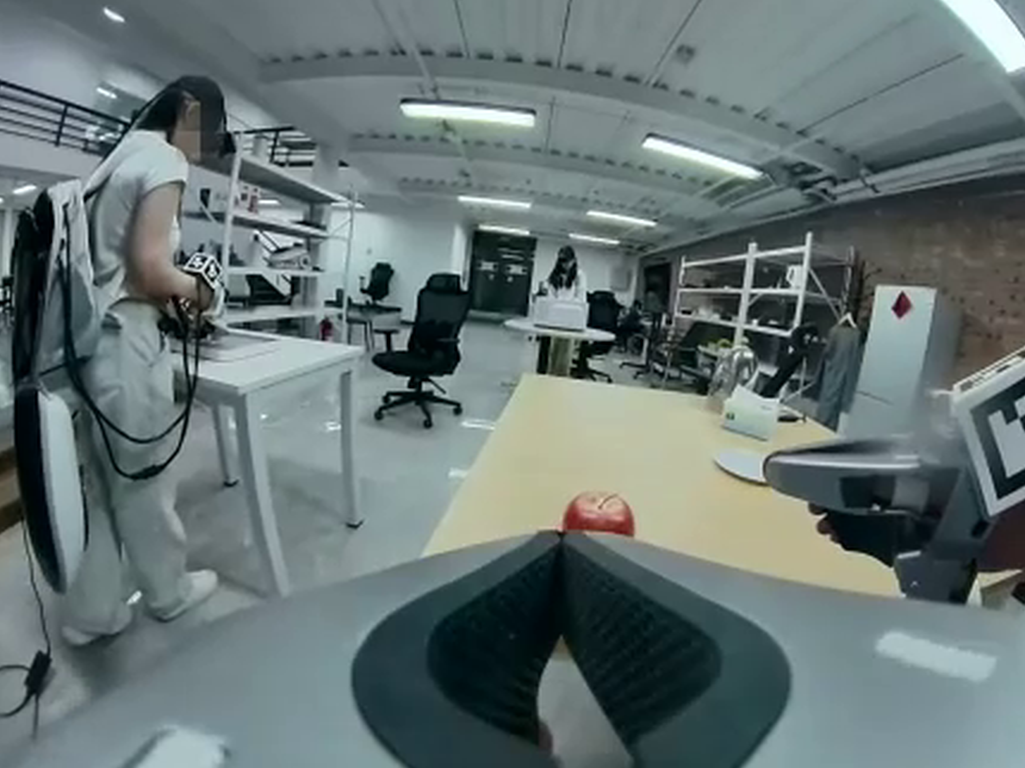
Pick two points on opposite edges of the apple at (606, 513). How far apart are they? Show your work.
Physical size: about 7.2 cm
Endpoints: (565, 509), (633, 516)
Apparent size = sqrt((633 - 565)^2 + (516 - 509)^2) = 68 px
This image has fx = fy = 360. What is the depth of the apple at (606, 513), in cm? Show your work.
Depth = focal length * physical size / apparent size = 360 * 7.2 / 68 = 38.1 cm
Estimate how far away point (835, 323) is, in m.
3.189
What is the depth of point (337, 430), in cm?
218.7
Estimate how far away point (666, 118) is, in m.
2.937
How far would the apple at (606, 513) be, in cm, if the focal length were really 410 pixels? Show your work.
Depth = focal length * physical size / apparent size = 410 * 7.2 / 68 = 43.4 cm
